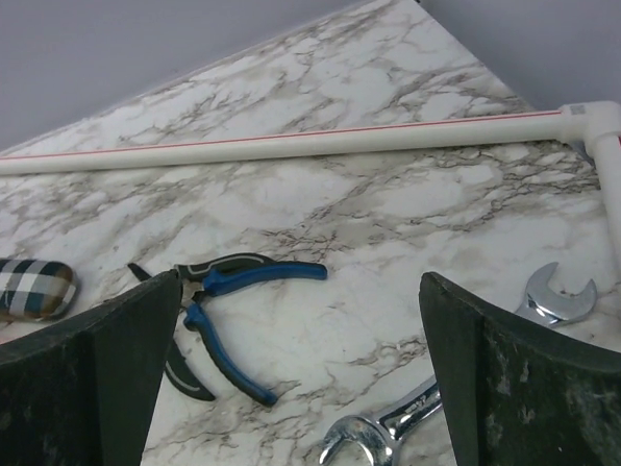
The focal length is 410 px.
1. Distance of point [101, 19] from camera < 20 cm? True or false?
False.
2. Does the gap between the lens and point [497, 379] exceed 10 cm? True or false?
False.
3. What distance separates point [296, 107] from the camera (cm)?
Roughly 50.5 cm.
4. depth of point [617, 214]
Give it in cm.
Roughly 29.6 cm.
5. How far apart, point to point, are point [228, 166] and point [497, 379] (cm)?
Roughly 42.5 cm.
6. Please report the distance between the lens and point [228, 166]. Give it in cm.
Roughly 47.4 cm.
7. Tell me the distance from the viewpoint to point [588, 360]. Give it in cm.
Roughly 6.9 cm.
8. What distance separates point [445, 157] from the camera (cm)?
Roughly 39.6 cm.
